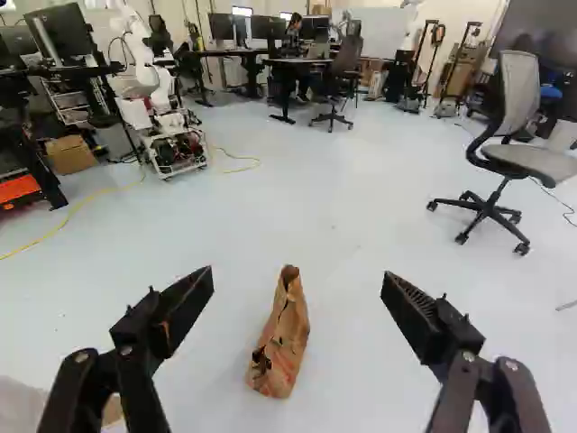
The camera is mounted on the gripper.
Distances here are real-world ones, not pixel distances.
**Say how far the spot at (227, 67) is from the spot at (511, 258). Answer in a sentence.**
The spot at (227, 67) and the spot at (511, 258) sit about 22.1 feet from each other.

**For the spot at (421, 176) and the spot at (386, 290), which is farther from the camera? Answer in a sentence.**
For the spot at (421, 176) versus the spot at (386, 290), the deeper object is the spot at (421, 176).

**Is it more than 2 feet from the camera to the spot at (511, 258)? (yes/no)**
yes

